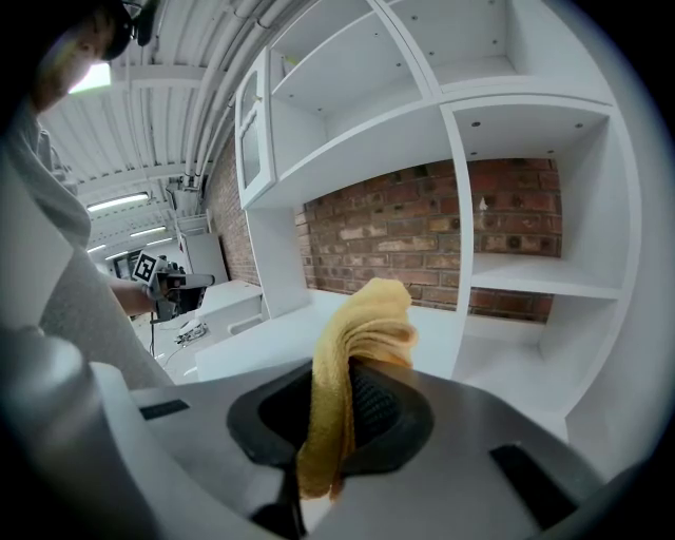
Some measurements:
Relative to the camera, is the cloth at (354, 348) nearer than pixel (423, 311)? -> yes
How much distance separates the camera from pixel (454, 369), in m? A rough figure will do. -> approx. 0.28 metres
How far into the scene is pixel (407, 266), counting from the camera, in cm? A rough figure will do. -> approx. 54 centimetres
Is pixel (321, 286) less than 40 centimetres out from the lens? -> no
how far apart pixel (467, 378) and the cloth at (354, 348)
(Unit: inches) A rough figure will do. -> approx. 14 inches
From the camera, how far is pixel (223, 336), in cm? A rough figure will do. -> approx. 100 centimetres
